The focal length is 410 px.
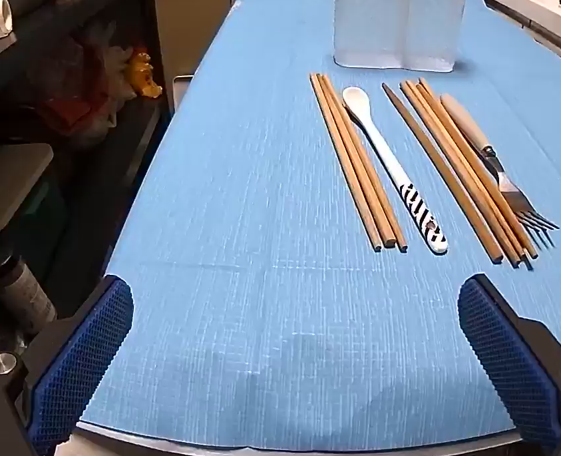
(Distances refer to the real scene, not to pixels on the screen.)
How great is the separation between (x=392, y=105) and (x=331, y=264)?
20.0cm

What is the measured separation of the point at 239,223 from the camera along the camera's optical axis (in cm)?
24.4

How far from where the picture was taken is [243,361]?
17.8 centimetres

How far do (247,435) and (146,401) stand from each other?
0.150 feet

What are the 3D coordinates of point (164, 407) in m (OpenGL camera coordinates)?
(-0.050, -0.080, -0.163)

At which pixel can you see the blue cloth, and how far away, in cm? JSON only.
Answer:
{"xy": [242, 208], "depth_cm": 25.3}

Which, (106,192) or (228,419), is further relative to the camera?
(106,192)

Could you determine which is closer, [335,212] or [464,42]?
[335,212]

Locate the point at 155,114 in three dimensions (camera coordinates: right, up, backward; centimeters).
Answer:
(-33.5, 29.2, -102.4)

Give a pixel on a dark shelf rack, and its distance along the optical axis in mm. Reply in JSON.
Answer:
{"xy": [28, 42], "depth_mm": 407}

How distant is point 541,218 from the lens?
0.234 meters

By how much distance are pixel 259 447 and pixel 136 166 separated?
805 millimetres

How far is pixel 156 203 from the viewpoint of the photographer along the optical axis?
258mm

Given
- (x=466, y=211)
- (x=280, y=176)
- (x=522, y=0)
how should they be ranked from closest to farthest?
(x=466, y=211) → (x=280, y=176) → (x=522, y=0)

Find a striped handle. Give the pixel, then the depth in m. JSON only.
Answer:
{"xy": [422, 216], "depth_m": 0.238}

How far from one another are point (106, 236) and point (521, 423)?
0.700m

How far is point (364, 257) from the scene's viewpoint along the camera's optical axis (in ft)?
0.728

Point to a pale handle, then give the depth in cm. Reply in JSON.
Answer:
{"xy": [465, 124], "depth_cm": 30.8}

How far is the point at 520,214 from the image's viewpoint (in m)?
0.238

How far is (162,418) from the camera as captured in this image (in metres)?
0.160

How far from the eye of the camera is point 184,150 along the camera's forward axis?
30.2 centimetres
